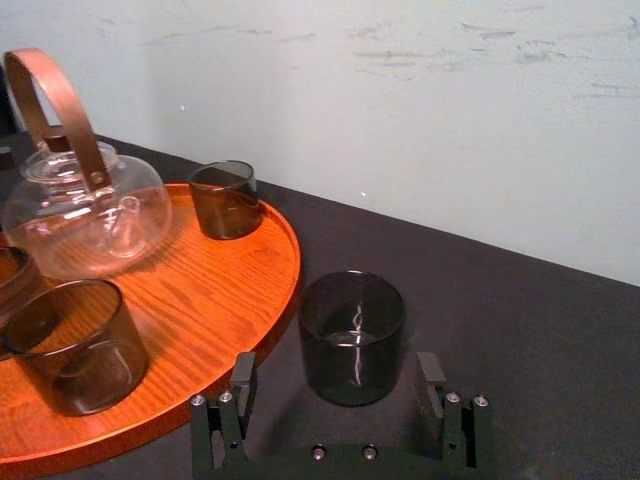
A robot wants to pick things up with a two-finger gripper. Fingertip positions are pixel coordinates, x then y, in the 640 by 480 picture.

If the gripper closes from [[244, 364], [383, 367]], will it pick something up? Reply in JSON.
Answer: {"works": false, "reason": "finger_hits_object"}

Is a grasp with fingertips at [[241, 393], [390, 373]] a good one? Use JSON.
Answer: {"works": false, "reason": "finger_hits_object"}

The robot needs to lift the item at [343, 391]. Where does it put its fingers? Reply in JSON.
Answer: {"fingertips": [[284, 335], [418, 340]]}

